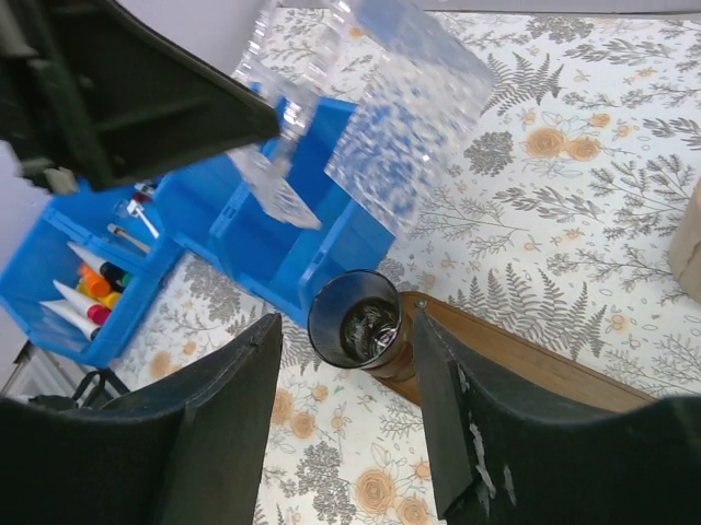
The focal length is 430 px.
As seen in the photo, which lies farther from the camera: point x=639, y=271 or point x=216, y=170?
Point x=216, y=170 is deeper.
